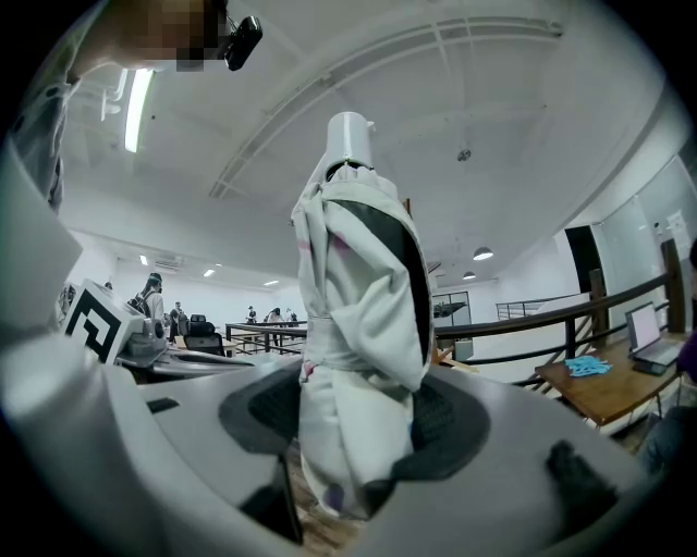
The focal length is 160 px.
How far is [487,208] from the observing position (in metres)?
3.517

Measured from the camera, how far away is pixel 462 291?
6.625m

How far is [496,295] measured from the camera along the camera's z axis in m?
5.614

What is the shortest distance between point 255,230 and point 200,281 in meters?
4.412

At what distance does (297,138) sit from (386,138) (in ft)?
4.510

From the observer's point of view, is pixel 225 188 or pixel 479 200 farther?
pixel 479 200

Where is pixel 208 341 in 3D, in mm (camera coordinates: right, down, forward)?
(-1831, 827, 1669)

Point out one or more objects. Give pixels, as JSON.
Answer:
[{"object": "folded white umbrella", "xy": [359, 294]}]

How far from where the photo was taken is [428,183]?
3054mm

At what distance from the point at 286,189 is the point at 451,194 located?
375.5 centimetres

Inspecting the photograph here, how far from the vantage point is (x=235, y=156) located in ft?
6.369

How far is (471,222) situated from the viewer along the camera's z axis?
13.851 ft

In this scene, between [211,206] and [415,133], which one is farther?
[211,206]

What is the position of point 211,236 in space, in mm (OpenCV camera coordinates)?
(-2909, -868, 2826)

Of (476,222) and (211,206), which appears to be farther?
(476,222)

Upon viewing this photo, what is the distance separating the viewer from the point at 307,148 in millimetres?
2236

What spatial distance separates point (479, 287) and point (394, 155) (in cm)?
661.5

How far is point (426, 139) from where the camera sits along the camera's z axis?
2.053 metres
